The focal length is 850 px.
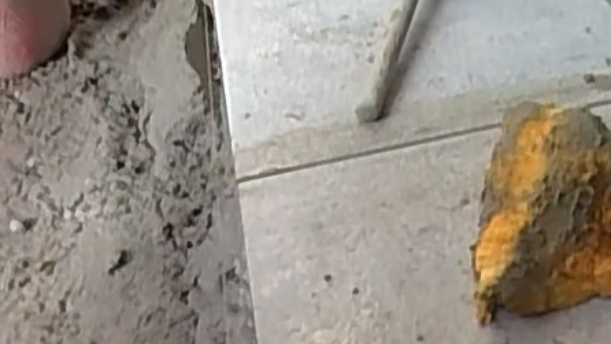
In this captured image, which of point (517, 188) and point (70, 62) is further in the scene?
point (70, 62)

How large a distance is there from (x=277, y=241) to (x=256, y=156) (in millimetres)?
113

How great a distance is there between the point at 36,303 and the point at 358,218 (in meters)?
0.283

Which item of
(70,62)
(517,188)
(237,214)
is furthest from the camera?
(70,62)

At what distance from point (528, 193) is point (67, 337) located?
37.9cm

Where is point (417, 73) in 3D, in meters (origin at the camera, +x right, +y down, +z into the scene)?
(0.107, -0.094, 0.798)

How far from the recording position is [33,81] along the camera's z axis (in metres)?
0.982

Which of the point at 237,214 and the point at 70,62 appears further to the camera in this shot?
the point at 70,62

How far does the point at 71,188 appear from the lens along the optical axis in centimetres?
83.8

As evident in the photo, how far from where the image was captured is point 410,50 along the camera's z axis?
2.754 ft

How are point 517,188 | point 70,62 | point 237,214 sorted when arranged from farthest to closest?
1. point 70,62
2. point 237,214
3. point 517,188

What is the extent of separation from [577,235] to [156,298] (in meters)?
0.336

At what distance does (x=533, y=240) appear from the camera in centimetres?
55.4

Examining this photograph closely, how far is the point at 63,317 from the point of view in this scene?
720 millimetres

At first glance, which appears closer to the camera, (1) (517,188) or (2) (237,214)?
(1) (517,188)

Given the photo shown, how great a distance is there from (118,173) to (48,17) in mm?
293

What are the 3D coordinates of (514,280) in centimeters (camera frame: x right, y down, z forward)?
(13.7, 7.1, 54.7)

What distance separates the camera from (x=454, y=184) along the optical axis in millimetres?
674

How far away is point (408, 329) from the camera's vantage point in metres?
0.577

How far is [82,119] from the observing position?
0.907 m

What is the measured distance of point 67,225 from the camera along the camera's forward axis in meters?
0.809

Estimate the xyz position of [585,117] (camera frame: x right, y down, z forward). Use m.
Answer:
(0.204, -0.040, 0.596)

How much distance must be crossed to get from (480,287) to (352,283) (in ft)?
0.323
